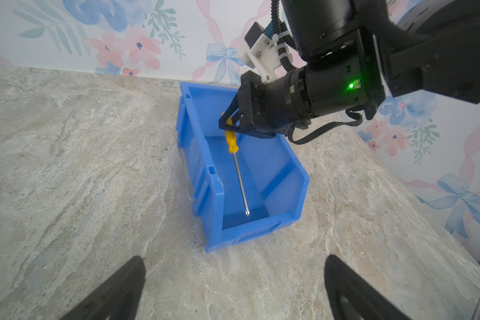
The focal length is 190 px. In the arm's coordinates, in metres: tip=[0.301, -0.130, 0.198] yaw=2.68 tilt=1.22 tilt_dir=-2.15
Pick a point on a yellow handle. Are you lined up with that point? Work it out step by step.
Yellow handle: pixel (228, 134)
Spot straight below the gripper: (184, 310)
Gap right in the image: about 0.025 m
Gap up in the image: about 0.211 m
Image right, in the arm's axes = (cos(yaw), sin(yaw)) = (cos(2.68), sin(2.68)) = (-0.895, 0.445)
Image up, in the arm's axes = (-sin(yaw), cos(yaw)) = (-0.445, -0.895)
Move = gap right * image right + gap up * image up = 0.025 * (-0.895, 0.445) + 0.211 * (-0.445, -0.895) = (-0.116, -0.178) m
New position = tip + move = (0.301, -0.130) + (-0.116, -0.178) = (0.185, -0.308) m
Length of the move = sqrt((-0.116)^2 + (-0.178)^2) = 0.212 m
Lined up (within 0.02 m)? 0.212 >= 0.02, so no
